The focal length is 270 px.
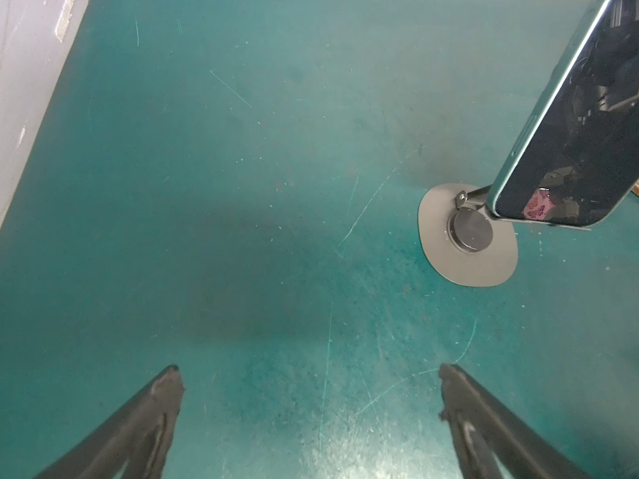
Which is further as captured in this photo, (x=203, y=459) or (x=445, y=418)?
(x=445, y=418)

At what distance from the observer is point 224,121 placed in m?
0.23

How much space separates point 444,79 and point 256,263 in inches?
10.03

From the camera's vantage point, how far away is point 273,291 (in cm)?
19.3

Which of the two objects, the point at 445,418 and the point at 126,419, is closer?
the point at 126,419

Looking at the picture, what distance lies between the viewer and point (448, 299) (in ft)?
0.68

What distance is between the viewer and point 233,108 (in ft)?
0.77

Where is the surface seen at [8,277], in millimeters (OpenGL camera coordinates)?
(-209, -24, -174)

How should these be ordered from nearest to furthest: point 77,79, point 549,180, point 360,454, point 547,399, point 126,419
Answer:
point 126,419 → point 549,180 → point 360,454 → point 547,399 → point 77,79

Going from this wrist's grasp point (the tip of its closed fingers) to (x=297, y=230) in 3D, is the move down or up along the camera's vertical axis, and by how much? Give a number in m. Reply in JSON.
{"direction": "up", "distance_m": 0.055}

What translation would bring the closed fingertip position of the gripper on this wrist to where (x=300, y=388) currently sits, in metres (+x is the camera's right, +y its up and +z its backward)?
(-0.009, -0.042, -0.082)

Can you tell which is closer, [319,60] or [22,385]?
[22,385]

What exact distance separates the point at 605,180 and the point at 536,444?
5.98 inches

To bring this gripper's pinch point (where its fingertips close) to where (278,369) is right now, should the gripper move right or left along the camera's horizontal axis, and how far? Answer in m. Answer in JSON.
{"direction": "left", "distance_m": 0.024}

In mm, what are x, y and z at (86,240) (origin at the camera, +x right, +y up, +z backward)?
(-167, -1, -187)

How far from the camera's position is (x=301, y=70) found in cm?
25.6

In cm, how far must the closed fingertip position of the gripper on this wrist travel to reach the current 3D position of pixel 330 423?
9.9

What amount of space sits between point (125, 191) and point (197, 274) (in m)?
0.09

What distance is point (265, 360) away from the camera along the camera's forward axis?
0.18m

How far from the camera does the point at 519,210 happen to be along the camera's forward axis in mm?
159

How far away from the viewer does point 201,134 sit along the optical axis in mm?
223

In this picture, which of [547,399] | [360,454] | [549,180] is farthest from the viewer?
[547,399]

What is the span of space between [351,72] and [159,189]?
203 mm

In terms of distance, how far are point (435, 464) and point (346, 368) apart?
0.07 meters

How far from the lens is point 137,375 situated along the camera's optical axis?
0.17 meters

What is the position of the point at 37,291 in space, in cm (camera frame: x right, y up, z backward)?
(-18.8, -3.3, -17.4)

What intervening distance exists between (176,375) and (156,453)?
2.0 cm
